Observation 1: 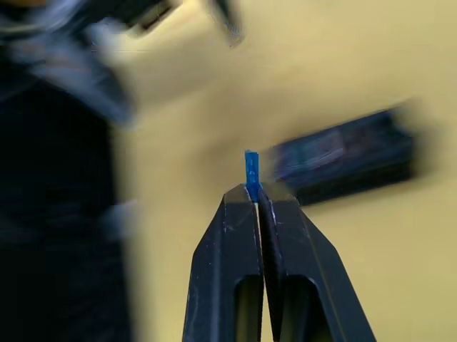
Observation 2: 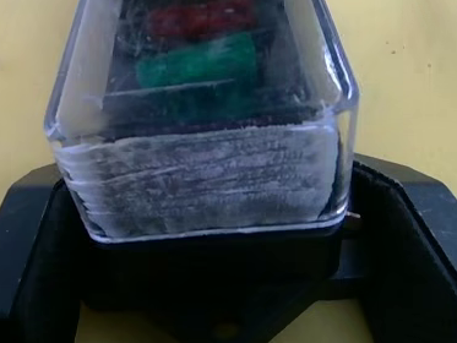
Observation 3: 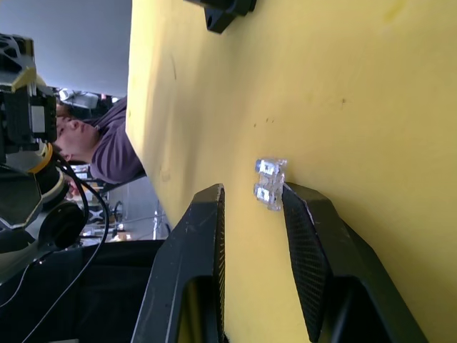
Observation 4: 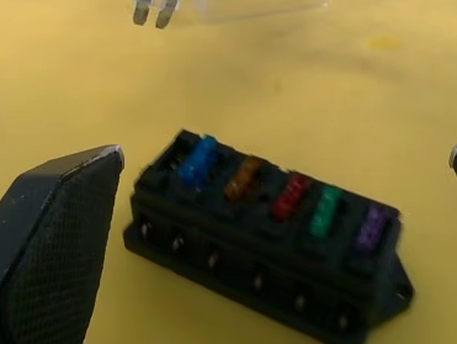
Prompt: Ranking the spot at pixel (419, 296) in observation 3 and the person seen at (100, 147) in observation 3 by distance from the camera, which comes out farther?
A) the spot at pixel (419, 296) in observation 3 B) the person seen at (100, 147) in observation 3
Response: B

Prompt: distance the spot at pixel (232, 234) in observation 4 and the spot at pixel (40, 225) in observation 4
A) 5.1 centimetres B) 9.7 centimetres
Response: B

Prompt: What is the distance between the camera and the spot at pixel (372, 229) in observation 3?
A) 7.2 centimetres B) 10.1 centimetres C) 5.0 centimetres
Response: A

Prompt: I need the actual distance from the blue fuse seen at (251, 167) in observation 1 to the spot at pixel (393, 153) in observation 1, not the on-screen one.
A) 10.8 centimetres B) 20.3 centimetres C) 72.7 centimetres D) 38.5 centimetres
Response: A

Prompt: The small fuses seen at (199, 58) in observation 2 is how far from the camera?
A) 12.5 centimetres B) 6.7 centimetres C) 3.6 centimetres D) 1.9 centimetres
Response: B

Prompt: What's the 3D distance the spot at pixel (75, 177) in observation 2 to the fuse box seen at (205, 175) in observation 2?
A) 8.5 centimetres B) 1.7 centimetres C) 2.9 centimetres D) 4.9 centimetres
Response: B

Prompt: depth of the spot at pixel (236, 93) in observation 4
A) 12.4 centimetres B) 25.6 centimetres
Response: B

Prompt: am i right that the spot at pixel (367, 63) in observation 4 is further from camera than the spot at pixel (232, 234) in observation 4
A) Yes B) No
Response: A

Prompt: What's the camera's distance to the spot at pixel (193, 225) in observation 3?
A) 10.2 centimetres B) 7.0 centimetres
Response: B

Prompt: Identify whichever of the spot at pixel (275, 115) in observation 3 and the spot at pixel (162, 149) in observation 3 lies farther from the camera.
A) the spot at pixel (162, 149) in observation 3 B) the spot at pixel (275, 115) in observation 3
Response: A

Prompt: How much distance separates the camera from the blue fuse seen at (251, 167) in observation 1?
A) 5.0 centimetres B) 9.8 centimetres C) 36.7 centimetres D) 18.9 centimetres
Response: B

